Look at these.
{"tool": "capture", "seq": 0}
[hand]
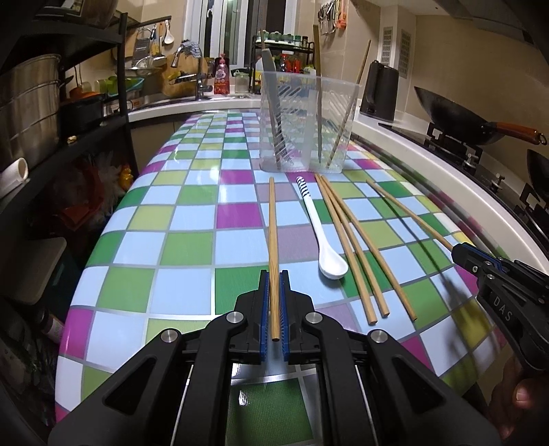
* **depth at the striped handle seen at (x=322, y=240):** 19.4 centimetres
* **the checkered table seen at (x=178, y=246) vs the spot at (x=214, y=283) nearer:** the spot at (x=214, y=283)
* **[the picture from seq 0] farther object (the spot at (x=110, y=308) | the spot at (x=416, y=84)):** the spot at (x=416, y=84)
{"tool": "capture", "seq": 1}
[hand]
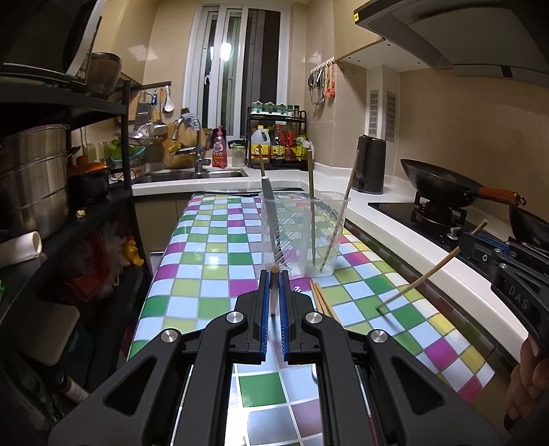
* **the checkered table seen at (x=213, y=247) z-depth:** 46.6 centimetres
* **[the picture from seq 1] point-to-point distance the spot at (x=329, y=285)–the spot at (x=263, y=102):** 147.0 centimetres
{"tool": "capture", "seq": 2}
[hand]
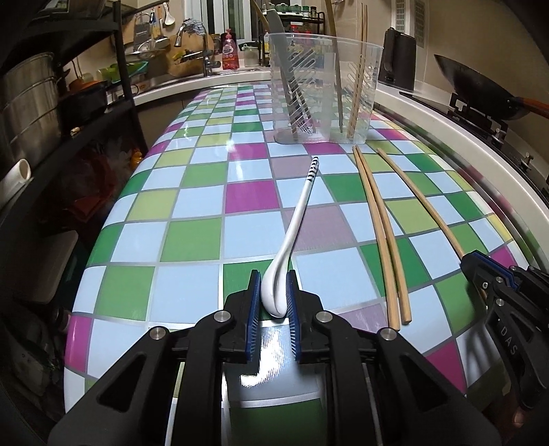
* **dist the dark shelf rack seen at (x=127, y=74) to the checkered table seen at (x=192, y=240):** 86.8 centimetres
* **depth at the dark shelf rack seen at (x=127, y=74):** 51.6 centimetres
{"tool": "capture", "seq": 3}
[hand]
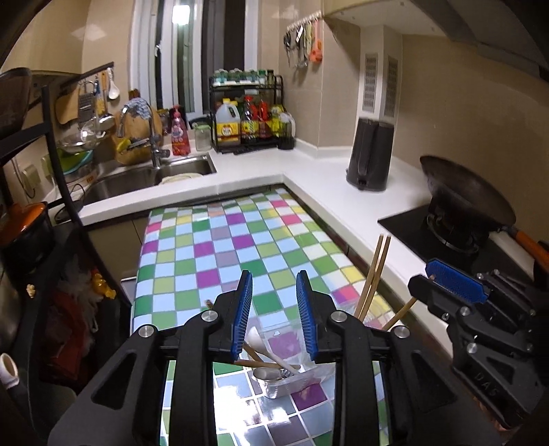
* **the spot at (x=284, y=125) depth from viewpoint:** 100.7 centimetres
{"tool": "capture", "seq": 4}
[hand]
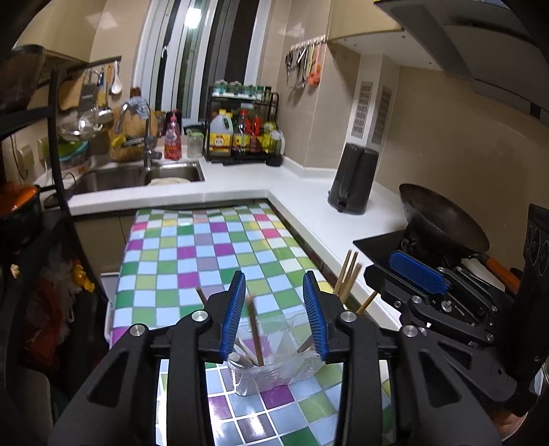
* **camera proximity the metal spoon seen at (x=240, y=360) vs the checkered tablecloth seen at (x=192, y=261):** the metal spoon
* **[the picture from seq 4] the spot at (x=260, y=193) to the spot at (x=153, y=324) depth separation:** 50.4 centimetres
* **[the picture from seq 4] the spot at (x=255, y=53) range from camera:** 101.3 centimetres
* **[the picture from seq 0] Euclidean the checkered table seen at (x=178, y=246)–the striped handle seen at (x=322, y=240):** 13.5 centimetres
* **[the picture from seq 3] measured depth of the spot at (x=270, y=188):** 78.4 centimetres
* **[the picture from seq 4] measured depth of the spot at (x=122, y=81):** 73.1 centimetres
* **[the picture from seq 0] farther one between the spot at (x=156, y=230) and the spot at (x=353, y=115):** the spot at (x=353, y=115)
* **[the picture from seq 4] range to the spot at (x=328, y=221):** 66.0 centimetres
